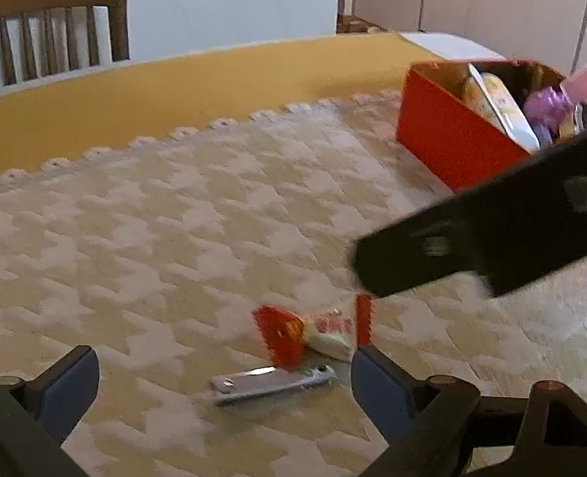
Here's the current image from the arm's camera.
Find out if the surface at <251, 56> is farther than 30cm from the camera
yes

